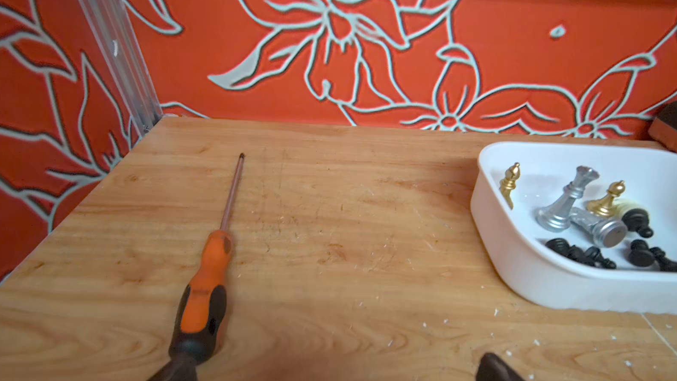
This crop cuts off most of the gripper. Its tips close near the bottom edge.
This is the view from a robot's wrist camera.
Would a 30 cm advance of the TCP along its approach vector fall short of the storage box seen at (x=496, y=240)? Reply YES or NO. NO
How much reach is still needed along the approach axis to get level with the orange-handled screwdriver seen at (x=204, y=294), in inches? 3.9 in
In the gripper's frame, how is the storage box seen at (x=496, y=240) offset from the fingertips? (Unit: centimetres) right by 14.4 cm, down by 5.3 cm, forward by 15.1 cm
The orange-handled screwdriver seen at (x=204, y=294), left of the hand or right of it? left
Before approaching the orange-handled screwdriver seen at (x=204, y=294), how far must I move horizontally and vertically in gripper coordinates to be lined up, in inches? left by 3.7 in, down by 2.5 in
